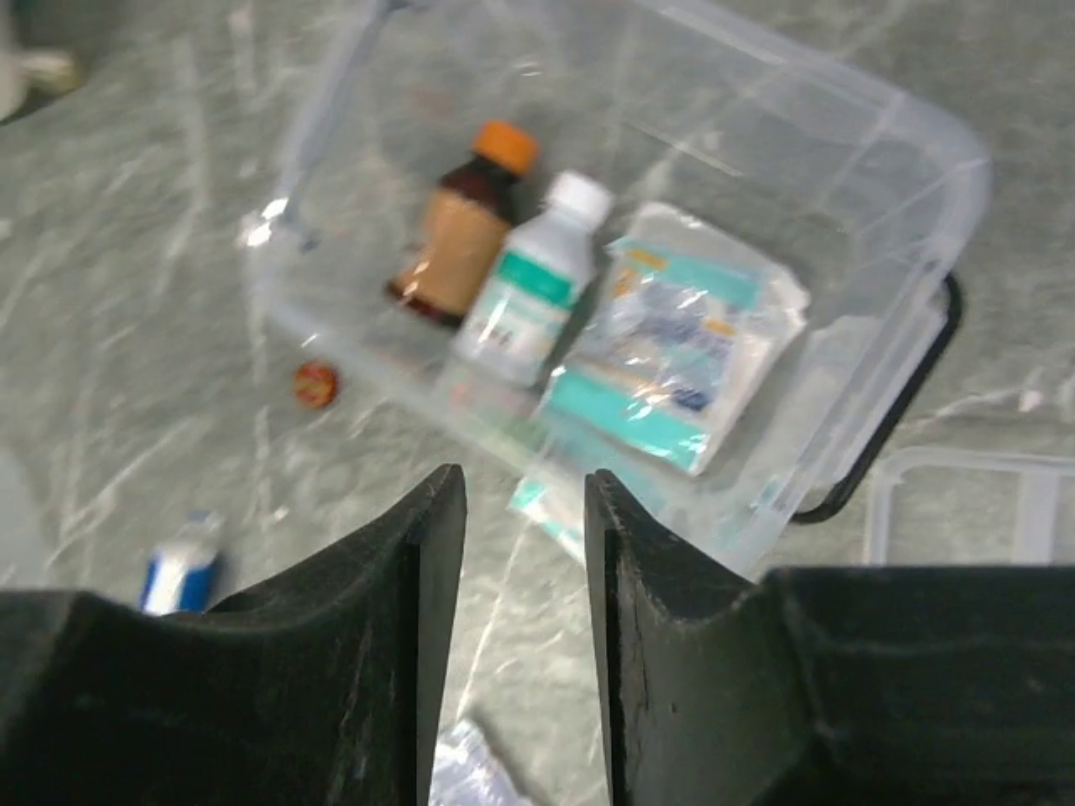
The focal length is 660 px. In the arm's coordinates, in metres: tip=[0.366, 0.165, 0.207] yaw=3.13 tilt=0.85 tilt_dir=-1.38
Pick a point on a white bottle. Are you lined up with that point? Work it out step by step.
White bottle: at (543, 269)
Going straight down, the gripper lands at: (621, 415)
Gap right in the image ≈ -0.035 m
Gap up in the image ≈ 0.067 m
Image right, in the arm's axes = (cos(yaw), sin(yaw)) = (cos(3.13), sin(3.13)) = (-1.000, 0.012)
Image up, in the arm's axes = (-sin(yaw), cos(yaw)) = (-0.012, -1.000)
Move = gap right × image right + gap up × image up = -0.035 × (-1.000, 0.012) + 0.067 × (-0.012, -1.000) = (0.034, -0.067) m
Goal = tip + move = (0.366, 0.165) + (0.034, -0.067) = (0.400, 0.098) m
Distance to move = √(0.034² + (-0.067)²) = 0.075 m
Lined up (within 0.02 m)? 0.075 ≥ 0.02, so no
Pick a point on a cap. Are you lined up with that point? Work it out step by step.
Cap: at (501, 143)
Going straight down, the gripper lands at: (621, 415)
Gap right in the image ≈ -0.057 m
Gap up in the image ≈ 0.127 m
Image right, in the arm's axes = (cos(yaw), sin(yaw)) = (cos(3.13), sin(3.13)) = (-1.000, 0.012)
Image up, in the arm's axes = (-sin(yaw), cos(yaw)) = (-0.012, -1.000)
Move = gap right × image right + gap up × image up = -0.057 × (-1.000, 0.012) + 0.127 × (-0.012, -1.000) = (0.055, -0.128) m
Goal = tip + move = (0.366, 0.165) + (0.055, -0.128) = (0.421, 0.037) m
Distance to move = √(0.055² + (-0.128)²) = 0.139 m
Lined up (within 0.02 m)? 0.139 ≥ 0.02, so no
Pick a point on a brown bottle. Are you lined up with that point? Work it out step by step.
Brown bottle: at (467, 222)
Going straight down, the gripper lands at: (621, 415)
Gap right in the image ≈ -0.071 m
Gap up in the image ≈ 0.089 m
Image right, in the arm's axes = (cos(yaw), sin(yaw)) = (cos(3.13), sin(3.13)) = (-1.000, 0.012)
Image up, in the arm's axes = (-sin(yaw), cos(yaw)) = (-0.012, -1.000)
Move = gap right × image right + gap up × image up = -0.071 × (-1.000, 0.012) + 0.089 × (-0.012, -1.000) = (0.070, -0.090) m
Goal = tip + move = (0.366, 0.165) + (0.070, -0.090) = (0.436, 0.075) m
Distance to move = √(0.070² + (-0.090)²) = 0.114 m
Lined up (within 0.02 m)? 0.114 ≥ 0.02, so no
